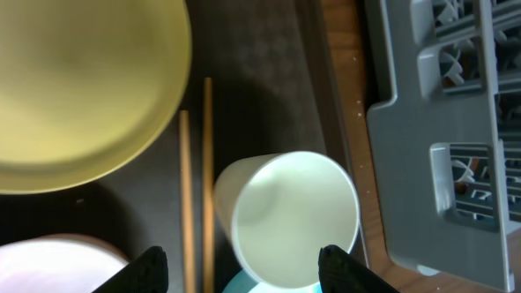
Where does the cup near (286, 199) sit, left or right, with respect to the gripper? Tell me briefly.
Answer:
Right, no doubt.
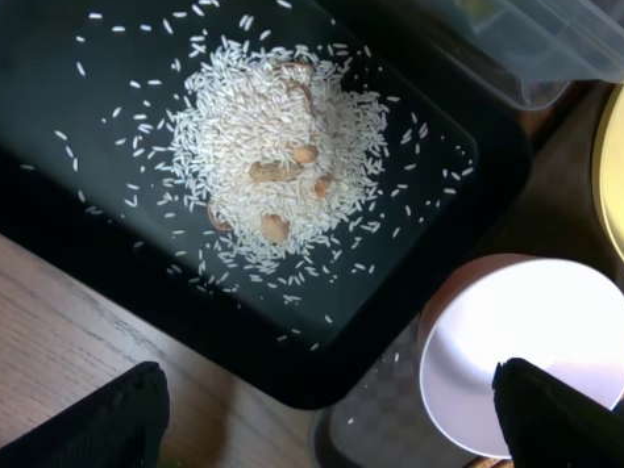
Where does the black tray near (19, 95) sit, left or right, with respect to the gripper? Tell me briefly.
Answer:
Left, no doubt.
